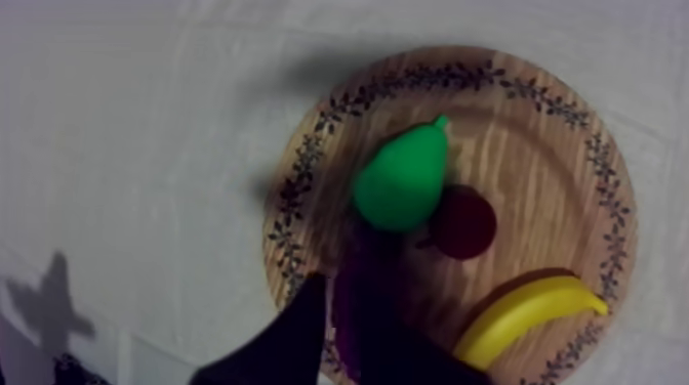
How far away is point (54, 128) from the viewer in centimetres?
36.6

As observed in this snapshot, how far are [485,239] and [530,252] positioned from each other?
2.46 inches

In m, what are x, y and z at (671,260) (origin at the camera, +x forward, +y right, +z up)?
(0.276, 0.287, -0.060)

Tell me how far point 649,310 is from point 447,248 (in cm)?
21.9

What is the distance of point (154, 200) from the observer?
13.62 inches

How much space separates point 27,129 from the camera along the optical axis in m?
0.375

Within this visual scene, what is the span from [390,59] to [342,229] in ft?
0.454

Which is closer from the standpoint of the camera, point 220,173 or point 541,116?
point 541,116

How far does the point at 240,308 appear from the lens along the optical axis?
33.8cm

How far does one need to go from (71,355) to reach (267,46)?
444 millimetres

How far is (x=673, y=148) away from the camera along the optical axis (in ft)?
0.885

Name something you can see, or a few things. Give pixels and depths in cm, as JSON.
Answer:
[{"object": "pear", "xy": [402, 182], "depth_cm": 26.0}]

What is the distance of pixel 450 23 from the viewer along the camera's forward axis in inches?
11.64

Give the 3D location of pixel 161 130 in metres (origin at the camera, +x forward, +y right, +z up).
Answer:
(0.341, -0.183, 0.060)

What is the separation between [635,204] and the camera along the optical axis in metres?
0.265

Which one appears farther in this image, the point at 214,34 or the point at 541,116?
the point at 214,34

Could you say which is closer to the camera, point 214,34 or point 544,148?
point 544,148

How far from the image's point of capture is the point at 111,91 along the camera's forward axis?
0.348 metres
